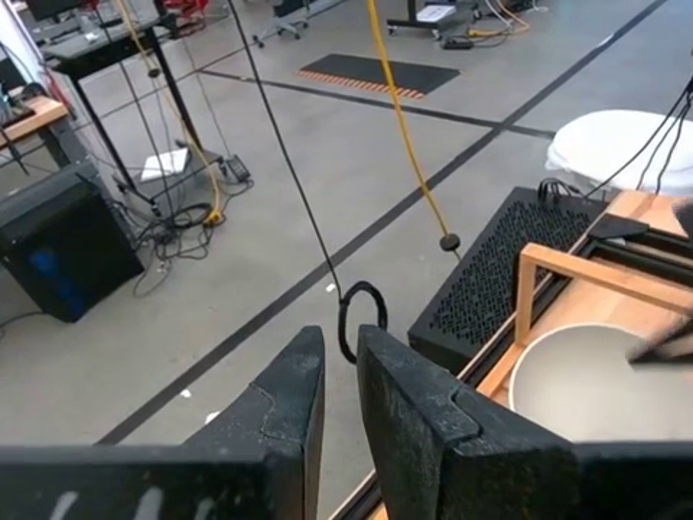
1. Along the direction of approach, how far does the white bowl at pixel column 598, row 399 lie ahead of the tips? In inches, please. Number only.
10.9
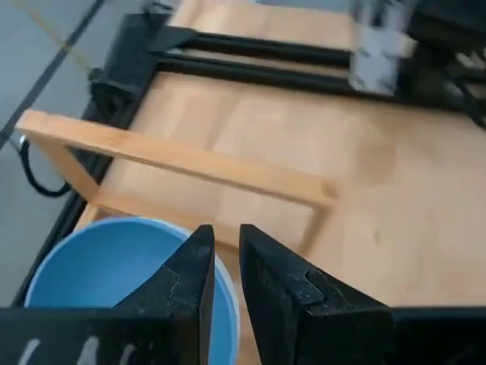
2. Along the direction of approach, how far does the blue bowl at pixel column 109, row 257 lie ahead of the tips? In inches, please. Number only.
5.0
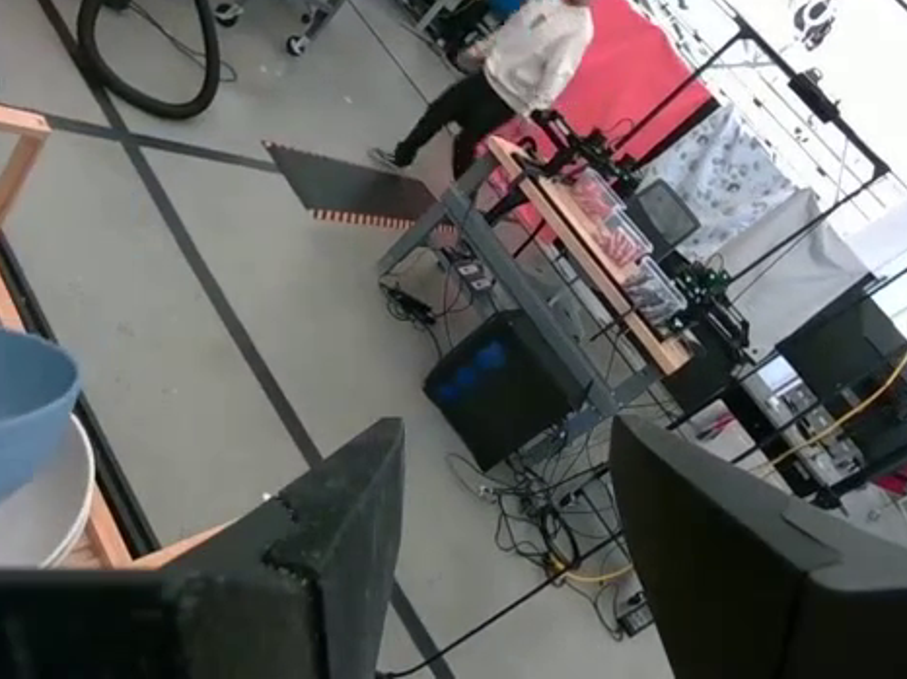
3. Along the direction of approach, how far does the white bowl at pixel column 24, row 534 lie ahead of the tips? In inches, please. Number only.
8.4
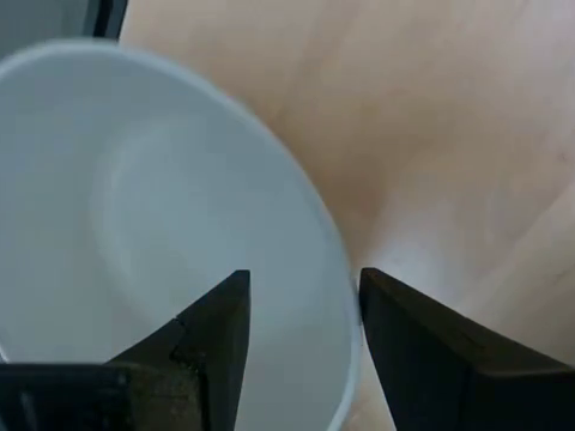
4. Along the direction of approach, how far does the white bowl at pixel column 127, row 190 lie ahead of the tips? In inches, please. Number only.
4.0
